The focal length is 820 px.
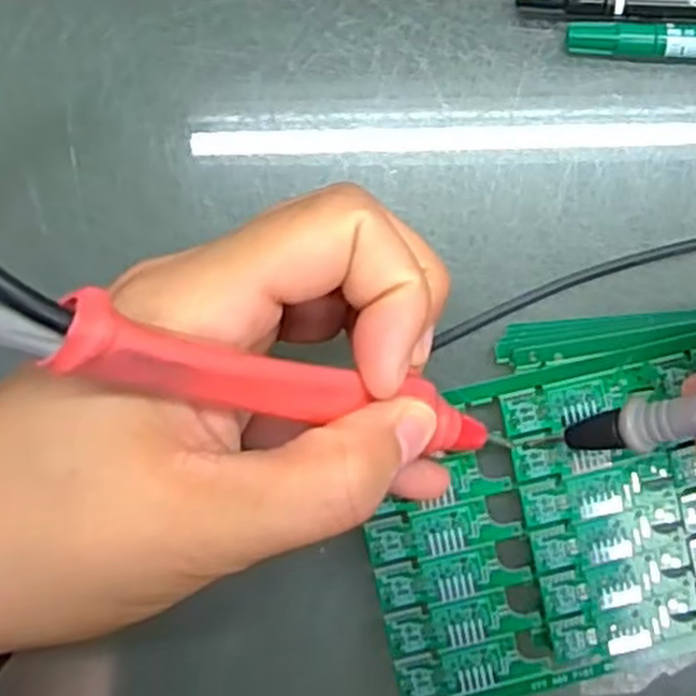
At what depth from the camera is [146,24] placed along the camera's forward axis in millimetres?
234

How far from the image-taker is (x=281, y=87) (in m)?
0.23

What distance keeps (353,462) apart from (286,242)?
4.5cm

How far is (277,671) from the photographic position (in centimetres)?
25.2

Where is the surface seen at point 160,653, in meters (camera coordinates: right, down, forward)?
(-0.050, 0.086, 0.257)

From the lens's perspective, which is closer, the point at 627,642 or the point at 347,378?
the point at 347,378

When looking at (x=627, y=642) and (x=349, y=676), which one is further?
(x=349, y=676)

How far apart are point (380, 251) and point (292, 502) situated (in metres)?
0.05

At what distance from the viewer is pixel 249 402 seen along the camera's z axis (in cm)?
16.1

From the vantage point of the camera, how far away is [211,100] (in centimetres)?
23.3

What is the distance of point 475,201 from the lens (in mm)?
230

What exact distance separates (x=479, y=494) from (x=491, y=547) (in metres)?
0.01

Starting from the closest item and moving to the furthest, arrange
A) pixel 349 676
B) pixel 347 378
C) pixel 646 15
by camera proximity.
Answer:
pixel 347 378 < pixel 646 15 < pixel 349 676

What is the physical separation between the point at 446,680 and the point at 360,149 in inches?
5.87

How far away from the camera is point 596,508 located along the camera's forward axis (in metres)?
0.23

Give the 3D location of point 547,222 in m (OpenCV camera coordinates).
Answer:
(0.058, -0.036, 0.229)

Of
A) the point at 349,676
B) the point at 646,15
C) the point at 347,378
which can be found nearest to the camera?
the point at 347,378

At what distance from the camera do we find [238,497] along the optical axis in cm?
16.2

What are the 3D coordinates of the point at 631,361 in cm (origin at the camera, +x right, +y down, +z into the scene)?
(8.0, 0.4, 22.2)

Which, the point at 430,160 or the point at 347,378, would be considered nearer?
the point at 347,378

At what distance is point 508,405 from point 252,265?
92 mm

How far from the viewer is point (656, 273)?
0.748 feet

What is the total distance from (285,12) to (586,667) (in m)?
0.20
